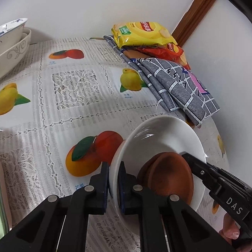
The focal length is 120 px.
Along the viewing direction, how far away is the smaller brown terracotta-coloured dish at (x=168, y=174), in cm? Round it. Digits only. 12
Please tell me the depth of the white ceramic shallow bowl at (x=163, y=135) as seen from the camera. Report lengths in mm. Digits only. 133
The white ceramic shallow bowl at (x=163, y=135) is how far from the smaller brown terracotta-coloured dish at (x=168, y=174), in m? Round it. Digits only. 0.05
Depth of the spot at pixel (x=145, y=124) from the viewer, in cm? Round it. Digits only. 11
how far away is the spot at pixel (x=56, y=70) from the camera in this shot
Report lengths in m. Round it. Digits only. 0.18
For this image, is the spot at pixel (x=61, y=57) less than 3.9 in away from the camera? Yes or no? no
